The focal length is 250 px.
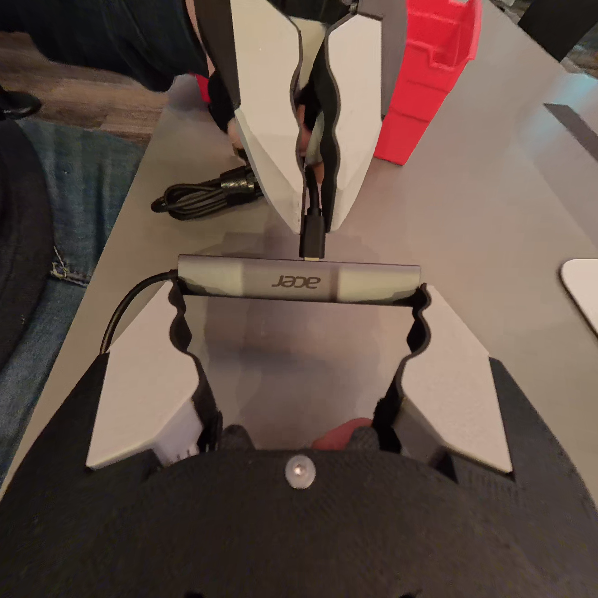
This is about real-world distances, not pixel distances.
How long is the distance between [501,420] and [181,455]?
83 millimetres

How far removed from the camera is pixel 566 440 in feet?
0.555

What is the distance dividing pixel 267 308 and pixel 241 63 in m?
0.139

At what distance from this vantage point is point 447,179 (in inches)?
11.64

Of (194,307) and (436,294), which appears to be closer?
(436,294)

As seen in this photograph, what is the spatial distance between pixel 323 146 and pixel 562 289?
26.5 cm

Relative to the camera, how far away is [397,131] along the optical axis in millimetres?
265

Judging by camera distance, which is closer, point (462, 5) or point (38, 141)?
point (38, 141)

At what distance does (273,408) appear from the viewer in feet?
0.531

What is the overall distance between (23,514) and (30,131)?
0.386 m

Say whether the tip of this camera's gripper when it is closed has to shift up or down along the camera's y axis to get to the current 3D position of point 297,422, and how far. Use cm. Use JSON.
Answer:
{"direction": "down", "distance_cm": 9.3}

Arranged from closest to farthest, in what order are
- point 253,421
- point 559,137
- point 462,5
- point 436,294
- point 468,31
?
point 436,294, point 253,421, point 468,31, point 462,5, point 559,137

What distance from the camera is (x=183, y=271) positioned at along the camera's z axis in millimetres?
127

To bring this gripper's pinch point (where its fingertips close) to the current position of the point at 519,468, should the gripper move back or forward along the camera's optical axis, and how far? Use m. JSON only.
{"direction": "back", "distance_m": 0.099}

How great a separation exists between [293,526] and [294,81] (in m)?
0.145

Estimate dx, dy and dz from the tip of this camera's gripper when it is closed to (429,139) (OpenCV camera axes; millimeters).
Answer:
(173, -197, 180)

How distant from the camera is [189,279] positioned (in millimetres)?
128

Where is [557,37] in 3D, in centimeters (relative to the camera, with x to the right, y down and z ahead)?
(75.1, -75.9, 72.8)

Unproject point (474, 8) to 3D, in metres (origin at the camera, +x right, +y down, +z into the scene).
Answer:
(0.191, -0.317, 0.274)

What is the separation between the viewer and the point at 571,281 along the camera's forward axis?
0.232 meters

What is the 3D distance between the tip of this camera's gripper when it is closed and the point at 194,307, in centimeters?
9.0

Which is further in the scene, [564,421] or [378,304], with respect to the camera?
[564,421]

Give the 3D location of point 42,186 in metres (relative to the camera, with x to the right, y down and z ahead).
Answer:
(-0.244, -0.107, 0.239)

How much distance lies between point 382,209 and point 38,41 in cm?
33.6

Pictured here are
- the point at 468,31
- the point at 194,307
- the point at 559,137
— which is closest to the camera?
the point at 194,307

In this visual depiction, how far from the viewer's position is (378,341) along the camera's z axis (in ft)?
0.625

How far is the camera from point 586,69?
8.069ft
